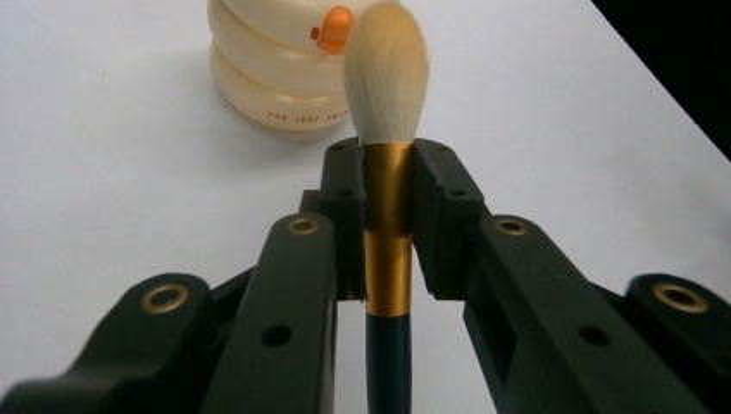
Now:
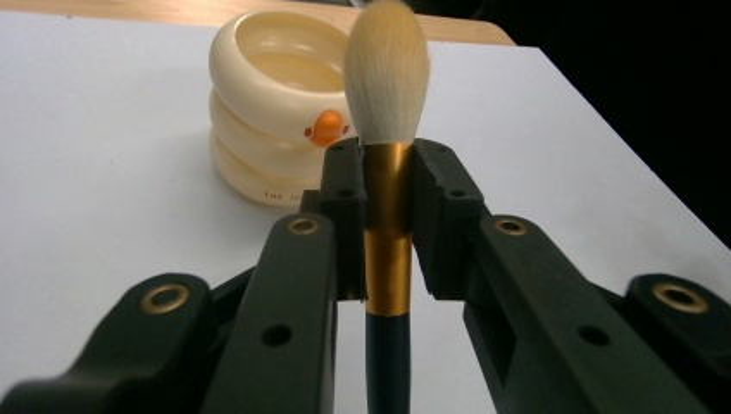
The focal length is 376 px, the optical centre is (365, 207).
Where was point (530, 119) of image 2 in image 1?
[564, 61]
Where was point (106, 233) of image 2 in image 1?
[99, 150]
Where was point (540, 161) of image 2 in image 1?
[573, 105]
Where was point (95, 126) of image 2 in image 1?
[89, 40]
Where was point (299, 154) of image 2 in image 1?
[307, 64]
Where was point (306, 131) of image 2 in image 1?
[312, 32]
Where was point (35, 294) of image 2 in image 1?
[23, 206]
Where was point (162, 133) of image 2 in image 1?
[162, 51]
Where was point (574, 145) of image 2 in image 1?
[612, 91]
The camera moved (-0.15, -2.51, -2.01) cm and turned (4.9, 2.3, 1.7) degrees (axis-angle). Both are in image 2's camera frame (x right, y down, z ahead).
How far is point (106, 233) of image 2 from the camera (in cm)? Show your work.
Same point in image 1: (99, 150)
Lens distortion: small
With the camera's turn undone = (99, 150) rotated by (-4.9, -2.3, -1.7) degrees = (77, 190)
Disparity in y = 190 - 233 = -43 px
Pixels from centre = 190 - 207 = -17 px
Depth = (focal length * move down - pixels from centre * move ahead) / disparity = (376 * (-2.51) - (-17) * (-2.01)) / (-43) = (-943.76 - 34.17) / (-43) = -977.93 / (-43) = 22.7 cm
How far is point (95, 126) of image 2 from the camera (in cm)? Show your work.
Same point in image 1: (89, 40)
Lens distortion: small
With the camera's turn undone = (89, 40) rotated by (-4.9, -2.3, -1.7) degrees = (70, 81)
Disparity in y = 81 - 126 = -45 px
Pixels from centre = 81 - 207 = -126 px
Depth = (focal length * move down - pixels from centre * move ahead) / disparity = (376 * (-2.51) - (-126) * (-2.01)) / (-45) = (-943.76 - 253.26) / (-45) = -1197.02 / (-45) = 26.6 cm
